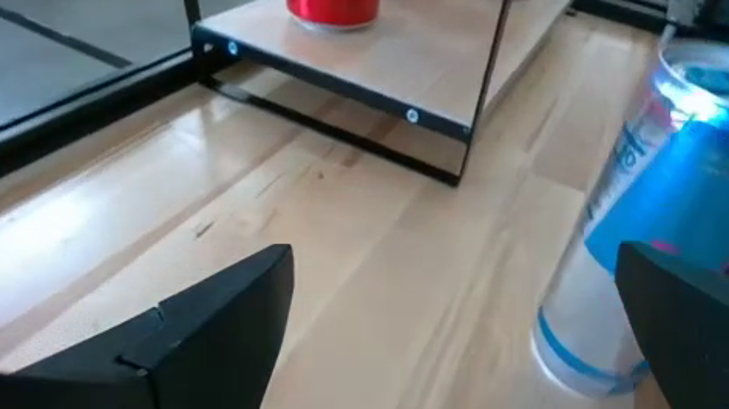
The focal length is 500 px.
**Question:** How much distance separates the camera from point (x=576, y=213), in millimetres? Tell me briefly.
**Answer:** The distance from the camera to point (x=576, y=213) is 293 mm.

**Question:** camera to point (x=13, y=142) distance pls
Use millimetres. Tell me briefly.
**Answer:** The camera is separated from point (x=13, y=142) by 279 mm.

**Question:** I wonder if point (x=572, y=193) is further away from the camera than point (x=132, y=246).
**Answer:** yes

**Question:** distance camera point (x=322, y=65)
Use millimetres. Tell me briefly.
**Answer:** Point (x=322, y=65) lies at roughly 305 mm from the camera.

